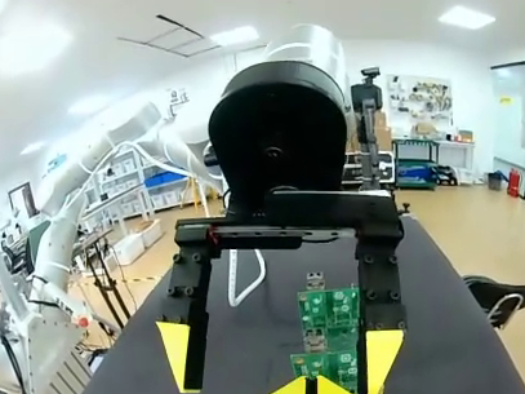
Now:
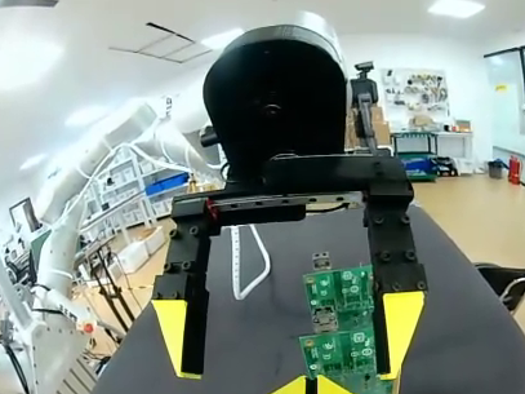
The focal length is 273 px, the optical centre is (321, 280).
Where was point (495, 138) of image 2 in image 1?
[497, 150]
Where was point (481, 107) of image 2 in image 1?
[485, 119]
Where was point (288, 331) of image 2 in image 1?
[279, 339]
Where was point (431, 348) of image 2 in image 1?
[417, 362]
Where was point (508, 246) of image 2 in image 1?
[503, 258]
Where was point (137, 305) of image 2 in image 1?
[131, 298]
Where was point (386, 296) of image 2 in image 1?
[369, 333]
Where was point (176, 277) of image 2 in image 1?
[179, 301]
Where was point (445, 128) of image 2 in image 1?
[447, 137]
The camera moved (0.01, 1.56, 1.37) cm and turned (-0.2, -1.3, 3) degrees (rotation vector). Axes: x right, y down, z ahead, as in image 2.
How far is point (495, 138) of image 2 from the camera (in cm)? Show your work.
In image 1: (497, 150)
Lens distortion: too large to triangulate
Estimated depth ≈ 332.8 cm
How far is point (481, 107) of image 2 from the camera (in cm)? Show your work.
In image 1: (485, 119)
Lens distortion: too large to triangulate
Estimated depth ≈ 306.2 cm
